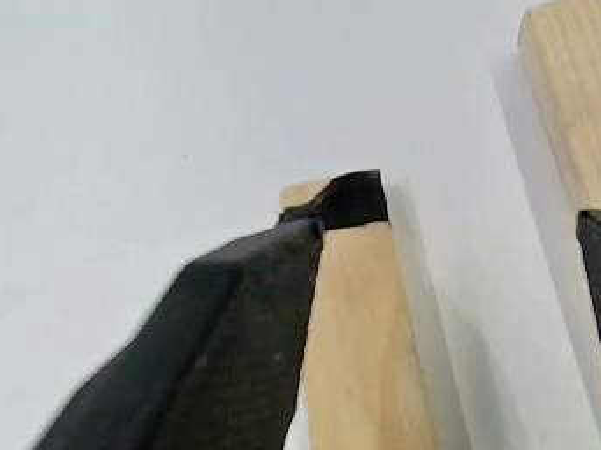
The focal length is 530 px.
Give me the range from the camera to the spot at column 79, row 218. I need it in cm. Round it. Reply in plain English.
19 centimetres or so.

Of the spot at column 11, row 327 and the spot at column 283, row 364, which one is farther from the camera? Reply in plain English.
The spot at column 11, row 327 is more distant.

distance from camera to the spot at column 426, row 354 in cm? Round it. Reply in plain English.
About 14 centimetres.

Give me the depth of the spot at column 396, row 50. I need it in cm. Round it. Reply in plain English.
About 17 centimetres.

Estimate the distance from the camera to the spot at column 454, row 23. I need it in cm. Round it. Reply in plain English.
Approximately 17 centimetres.

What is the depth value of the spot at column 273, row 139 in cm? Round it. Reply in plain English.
Roughly 17 centimetres.

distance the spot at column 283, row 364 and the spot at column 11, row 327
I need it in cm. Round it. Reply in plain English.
Just about 12 centimetres.

